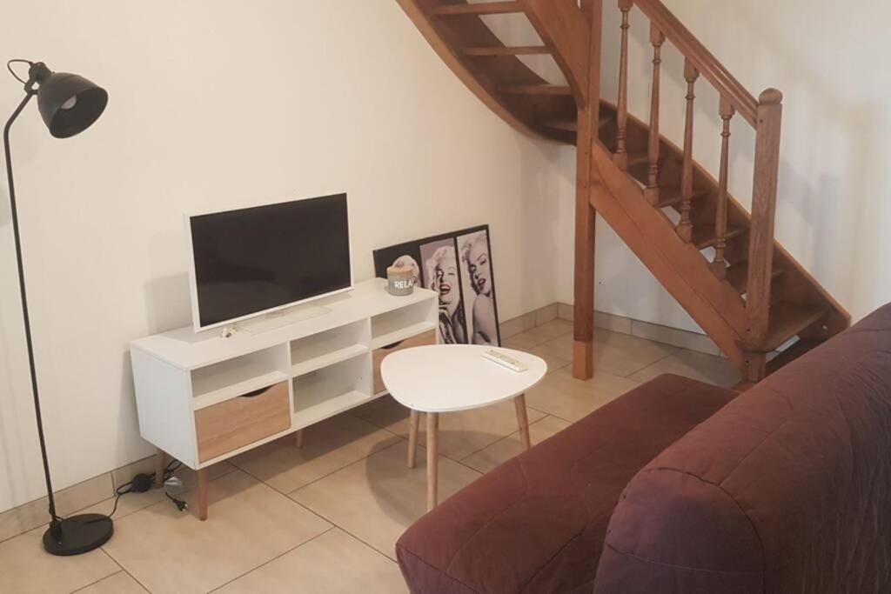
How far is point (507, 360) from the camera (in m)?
2.773
